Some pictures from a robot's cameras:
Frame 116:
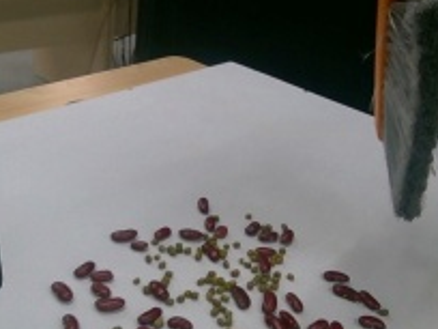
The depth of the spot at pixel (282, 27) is 1.074m.
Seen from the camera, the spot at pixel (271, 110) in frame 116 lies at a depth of 0.560m.
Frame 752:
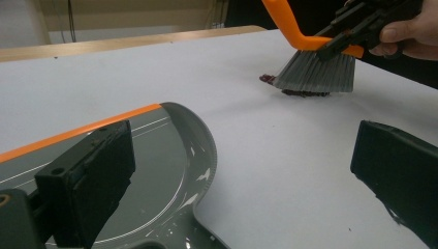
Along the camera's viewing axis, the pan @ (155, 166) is 0.197m out.
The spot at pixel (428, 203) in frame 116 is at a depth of 0.421m.
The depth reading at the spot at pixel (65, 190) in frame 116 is 0.348m.
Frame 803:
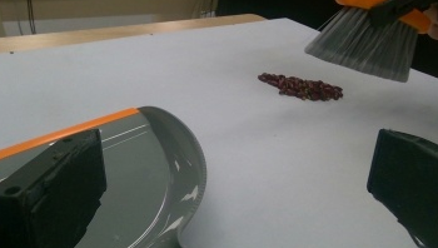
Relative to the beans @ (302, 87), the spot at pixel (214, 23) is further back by 0.220m.
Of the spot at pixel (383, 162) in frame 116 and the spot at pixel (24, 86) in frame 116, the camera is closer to the spot at pixel (383, 162) in frame 116.
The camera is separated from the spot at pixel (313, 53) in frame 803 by 0.305m.
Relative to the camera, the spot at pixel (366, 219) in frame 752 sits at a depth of 0.192m.
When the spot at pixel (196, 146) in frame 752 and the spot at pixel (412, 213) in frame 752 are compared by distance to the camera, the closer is the spot at pixel (412, 213) in frame 752.
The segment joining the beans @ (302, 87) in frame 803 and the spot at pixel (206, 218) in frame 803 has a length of 0.260m.
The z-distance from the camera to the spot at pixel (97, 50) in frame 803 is 0.365m.
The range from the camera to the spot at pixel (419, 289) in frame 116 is 0.317m.
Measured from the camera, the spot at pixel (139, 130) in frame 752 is 0.228m away.
